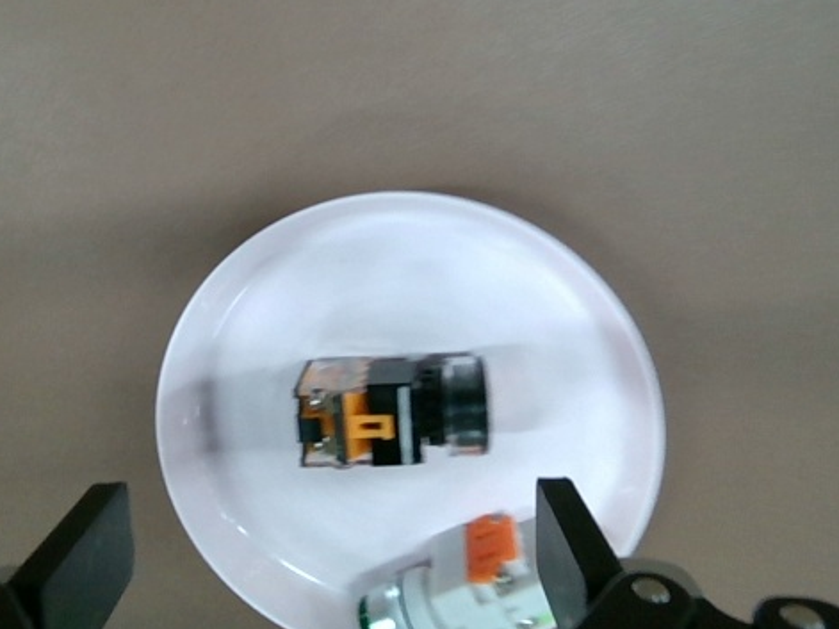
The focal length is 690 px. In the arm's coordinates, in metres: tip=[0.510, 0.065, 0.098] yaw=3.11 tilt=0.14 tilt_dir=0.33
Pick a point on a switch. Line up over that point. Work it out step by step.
Switch: pixel (390, 412)
Spot straight below the gripper: (371, 385)
Error right in the image: about 0.007 m
Error up in the image: about -0.009 m
Image right, in the arm's axes = (cos(yaw), sin(yaw)) = (cos(3.11), sin(3.11)) = (-1.000, 0.032)
Image up, in the arm's axes = (-sin(yaw), cos(yaw)) = (-0.032, -1.000)
Move = error right * image right + error up * image up = 0.007 * (-1.000, 0.032) + (-0.009) * (-0.032, -1.000) = (-0.007, 0.009) m
Goal = tip + move = (0.510, 0.065) + (-0.007, 0.009) = (0.503, 0.074) m
Distance to move = sqrt((-0.007)^2 + 0.009^2) = 0.011 m
Lined up already (within 0.02 m)? 0.011 < 0.02, so yes
